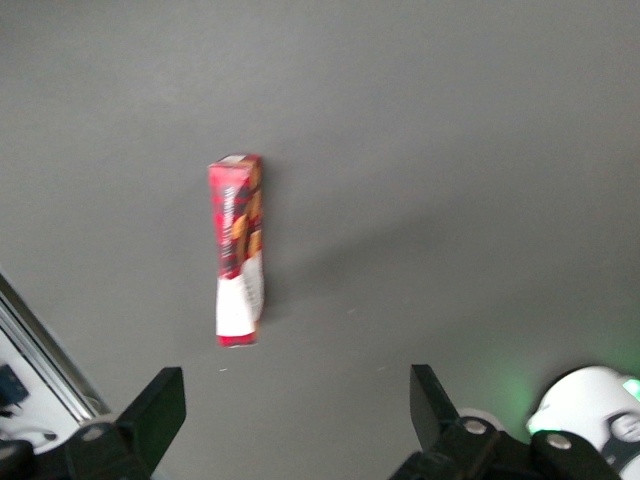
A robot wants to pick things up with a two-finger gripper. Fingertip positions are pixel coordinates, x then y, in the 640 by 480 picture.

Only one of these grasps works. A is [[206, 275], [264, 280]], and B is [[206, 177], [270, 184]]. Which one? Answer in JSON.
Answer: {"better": "A", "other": "off_balance"}

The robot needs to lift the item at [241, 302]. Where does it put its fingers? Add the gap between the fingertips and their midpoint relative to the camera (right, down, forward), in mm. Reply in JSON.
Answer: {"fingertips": [[202, 257], [266, 267]], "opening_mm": 73, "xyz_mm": [-102, 20, 448]}

